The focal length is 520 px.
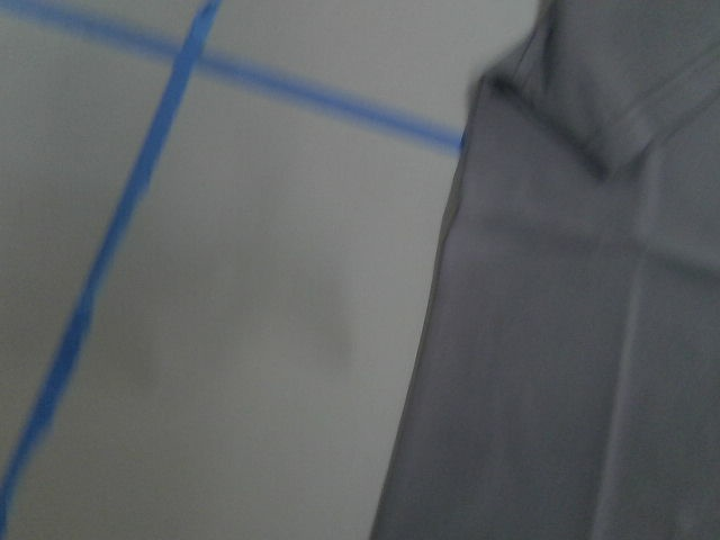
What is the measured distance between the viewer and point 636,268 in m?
0.23

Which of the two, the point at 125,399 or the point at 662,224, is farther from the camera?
the point at 662,224

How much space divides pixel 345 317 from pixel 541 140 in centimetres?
12.0

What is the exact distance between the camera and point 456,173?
0.773ft

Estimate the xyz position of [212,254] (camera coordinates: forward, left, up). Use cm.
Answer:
(22.3, 6.3, 0.8)

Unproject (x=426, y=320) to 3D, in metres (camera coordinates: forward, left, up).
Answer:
(0.231, -0.029, -0.021)

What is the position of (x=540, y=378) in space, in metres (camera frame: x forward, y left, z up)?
(0.228, -0.078, -0.046)

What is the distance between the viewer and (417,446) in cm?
22.3

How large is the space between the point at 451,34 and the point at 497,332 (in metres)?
0.14

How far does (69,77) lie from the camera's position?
22.2 centimetres

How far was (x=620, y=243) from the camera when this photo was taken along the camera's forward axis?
234mm

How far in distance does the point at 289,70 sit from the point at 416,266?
103 millimetres

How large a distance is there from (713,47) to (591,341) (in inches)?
5.89

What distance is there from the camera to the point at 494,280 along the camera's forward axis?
0.23m

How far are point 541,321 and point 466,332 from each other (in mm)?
34

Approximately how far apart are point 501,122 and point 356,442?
0.514 ft

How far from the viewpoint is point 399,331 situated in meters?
0.23

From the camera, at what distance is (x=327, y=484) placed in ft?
0.72

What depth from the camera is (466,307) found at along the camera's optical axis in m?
0.23
